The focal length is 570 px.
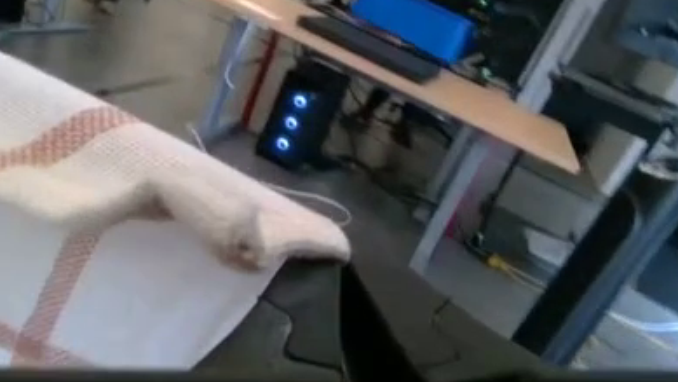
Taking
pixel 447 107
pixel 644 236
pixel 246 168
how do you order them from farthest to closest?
pixel 246 168
pixel 447 107
pixel 644 236

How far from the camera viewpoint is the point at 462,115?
90.25 inches

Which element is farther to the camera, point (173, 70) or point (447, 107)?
point (173, 70)

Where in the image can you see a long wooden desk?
(490, 110)

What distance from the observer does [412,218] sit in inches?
132.44

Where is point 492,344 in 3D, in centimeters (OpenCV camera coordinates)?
(1.7, 1.7, 6.6)

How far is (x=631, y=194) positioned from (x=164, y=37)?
3.729 m

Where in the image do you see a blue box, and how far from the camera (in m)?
(410, 14), 2.638 m

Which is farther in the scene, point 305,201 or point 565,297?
point 305,201

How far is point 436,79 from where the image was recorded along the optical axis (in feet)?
8.863

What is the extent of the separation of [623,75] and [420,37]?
1.337 meters

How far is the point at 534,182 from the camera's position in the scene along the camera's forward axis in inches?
164.52

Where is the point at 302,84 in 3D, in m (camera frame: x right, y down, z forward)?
(-0.203, -0.579, 3.046)

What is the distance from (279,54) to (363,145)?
2.766 ft

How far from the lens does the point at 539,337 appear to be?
5.169ft

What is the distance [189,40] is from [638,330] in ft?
11.882

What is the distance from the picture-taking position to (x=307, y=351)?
0.063m

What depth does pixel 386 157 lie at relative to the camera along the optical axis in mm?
3859

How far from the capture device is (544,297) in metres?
1.581
